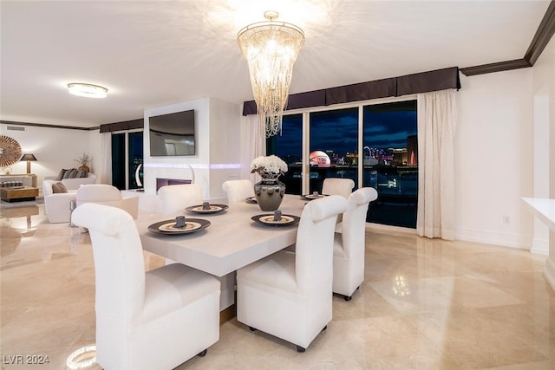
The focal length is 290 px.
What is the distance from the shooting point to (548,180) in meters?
3.49

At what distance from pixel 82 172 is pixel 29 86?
4.09 metres

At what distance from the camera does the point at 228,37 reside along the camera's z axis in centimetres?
298

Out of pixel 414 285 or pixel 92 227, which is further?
pixel 414 285

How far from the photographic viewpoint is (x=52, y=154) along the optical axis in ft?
30.8

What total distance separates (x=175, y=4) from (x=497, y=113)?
13.5ft

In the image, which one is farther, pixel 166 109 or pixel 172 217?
pixel 166 109

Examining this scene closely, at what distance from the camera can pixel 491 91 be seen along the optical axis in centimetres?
388

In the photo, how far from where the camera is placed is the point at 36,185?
898 centimetres

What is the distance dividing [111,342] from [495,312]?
2.61m

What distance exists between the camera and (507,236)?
384cm

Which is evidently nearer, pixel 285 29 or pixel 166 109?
pixel 285 29

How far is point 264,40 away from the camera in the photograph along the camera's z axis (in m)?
2.56

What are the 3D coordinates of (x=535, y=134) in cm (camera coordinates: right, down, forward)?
(322, -63, 359)

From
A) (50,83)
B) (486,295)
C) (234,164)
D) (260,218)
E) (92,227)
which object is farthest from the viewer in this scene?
(234,164)

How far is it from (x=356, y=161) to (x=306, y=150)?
1.01 m

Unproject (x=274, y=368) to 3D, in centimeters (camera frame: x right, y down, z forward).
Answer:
(-2, 102, 160)

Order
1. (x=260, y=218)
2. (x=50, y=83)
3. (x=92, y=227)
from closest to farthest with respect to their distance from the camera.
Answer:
(x=92, y=227) → (x=260, y=218) → (x=50, y=83)

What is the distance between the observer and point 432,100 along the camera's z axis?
13.7ft

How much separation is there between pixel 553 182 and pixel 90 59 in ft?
17.4

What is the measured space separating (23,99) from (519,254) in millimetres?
8745

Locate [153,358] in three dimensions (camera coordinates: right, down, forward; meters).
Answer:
(-0.61, 0.84, 1.40)

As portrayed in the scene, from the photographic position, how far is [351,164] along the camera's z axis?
5.27m
